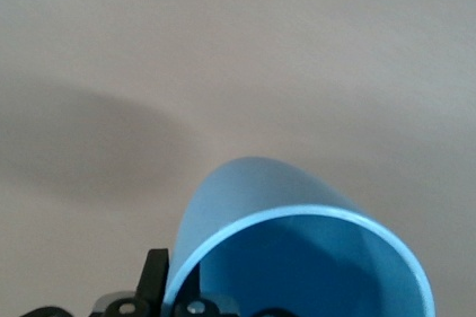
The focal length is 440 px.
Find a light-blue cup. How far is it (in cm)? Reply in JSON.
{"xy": [275, 238], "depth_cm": 22.3}
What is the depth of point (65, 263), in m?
0.314
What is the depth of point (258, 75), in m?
0.294
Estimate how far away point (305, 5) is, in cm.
28.6
